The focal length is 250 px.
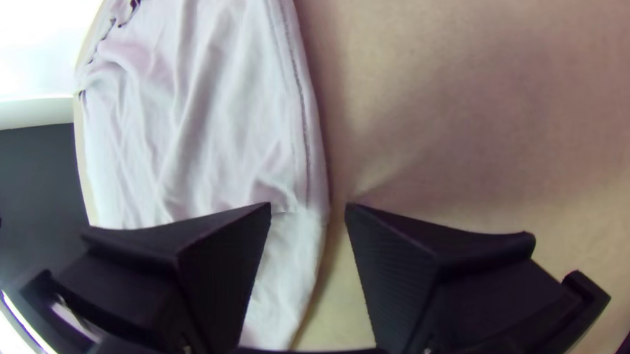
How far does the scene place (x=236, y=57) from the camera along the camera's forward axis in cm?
13.1

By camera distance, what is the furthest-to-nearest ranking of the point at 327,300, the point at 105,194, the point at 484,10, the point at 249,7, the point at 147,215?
the point at 105,194
the point at 147,215
the point at 327,300
the point at 249,7
the point at 484,10

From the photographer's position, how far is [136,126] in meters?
0.213

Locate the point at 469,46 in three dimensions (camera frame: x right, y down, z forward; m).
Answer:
(0.066, -0.052, 0.077)

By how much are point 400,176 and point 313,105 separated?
52mm

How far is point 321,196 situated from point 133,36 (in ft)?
0.943

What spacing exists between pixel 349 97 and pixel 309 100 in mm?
19

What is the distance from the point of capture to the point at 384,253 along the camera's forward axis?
7.0 cm

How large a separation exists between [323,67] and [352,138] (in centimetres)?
3.7

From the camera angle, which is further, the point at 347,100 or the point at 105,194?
the point at 105,194

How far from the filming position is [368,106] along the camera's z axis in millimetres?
104

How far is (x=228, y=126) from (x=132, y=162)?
185 mm

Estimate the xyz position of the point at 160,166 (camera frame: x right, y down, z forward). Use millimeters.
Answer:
(-141, -5, 195)

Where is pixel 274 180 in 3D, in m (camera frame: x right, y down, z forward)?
(-0.021, 0.002, 0.128)

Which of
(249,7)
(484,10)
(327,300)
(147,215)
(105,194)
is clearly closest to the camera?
(484,10)

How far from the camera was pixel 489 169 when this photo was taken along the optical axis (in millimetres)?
86

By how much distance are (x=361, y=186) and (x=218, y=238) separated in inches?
2.79

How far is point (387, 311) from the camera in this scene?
6.8 cm

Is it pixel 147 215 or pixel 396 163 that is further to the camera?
pixel 147 215

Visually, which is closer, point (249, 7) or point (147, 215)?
point (249, 7)

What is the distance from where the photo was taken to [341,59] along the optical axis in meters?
0.104

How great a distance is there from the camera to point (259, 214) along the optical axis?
0.097m

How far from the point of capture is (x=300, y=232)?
133mm
